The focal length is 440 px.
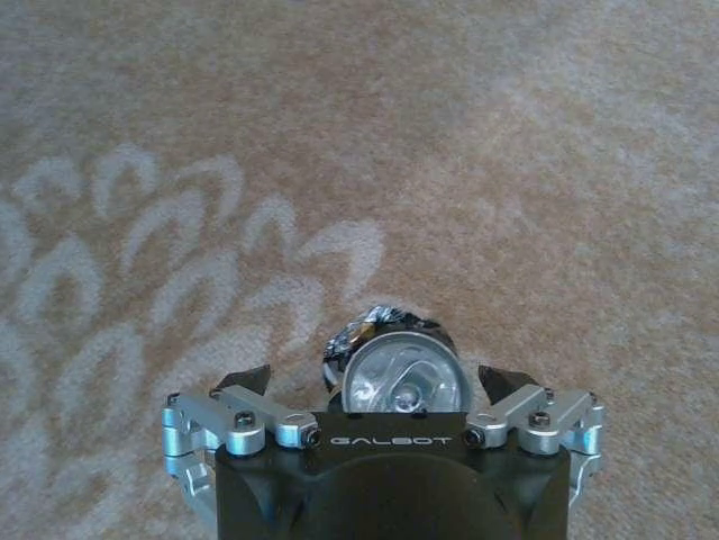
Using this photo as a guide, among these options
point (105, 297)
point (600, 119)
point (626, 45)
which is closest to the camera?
point (105, 297)

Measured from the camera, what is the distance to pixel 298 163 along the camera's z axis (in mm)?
292

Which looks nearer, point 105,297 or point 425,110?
point 105,297

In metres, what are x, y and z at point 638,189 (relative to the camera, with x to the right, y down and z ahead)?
(0.203, -0.062, 0.316)

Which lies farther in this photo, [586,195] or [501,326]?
[586,195]

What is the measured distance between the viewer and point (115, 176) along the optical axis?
0.886ft

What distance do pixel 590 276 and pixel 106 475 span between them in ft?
0.928

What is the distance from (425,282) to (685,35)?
1.315 ft

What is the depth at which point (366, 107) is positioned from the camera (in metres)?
0.322

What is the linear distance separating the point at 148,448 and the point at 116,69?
0.263 metres

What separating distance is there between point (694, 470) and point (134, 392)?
283mm

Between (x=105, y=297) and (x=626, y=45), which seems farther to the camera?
(x=626, y=45)

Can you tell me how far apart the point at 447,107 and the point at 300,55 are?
12.1 centimetres

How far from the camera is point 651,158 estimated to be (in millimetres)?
334

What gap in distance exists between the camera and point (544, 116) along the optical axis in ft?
1.119

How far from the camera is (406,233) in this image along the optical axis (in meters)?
0.273

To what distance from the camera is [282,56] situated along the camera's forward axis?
0.339 meters

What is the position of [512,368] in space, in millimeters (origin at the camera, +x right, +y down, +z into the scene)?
(85, 50, 239)

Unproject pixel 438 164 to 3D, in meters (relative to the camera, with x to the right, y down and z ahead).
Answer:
(0.057, -0.076, 0.304)

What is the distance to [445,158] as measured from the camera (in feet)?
1.008

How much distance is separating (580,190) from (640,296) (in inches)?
3.27

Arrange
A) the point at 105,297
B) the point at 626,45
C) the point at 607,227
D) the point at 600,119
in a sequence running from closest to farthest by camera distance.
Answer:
1. the point at 105,297
2. the point at 607,227
3. the point at 600,119
4. the point at 626,45

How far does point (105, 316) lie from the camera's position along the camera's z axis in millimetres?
228
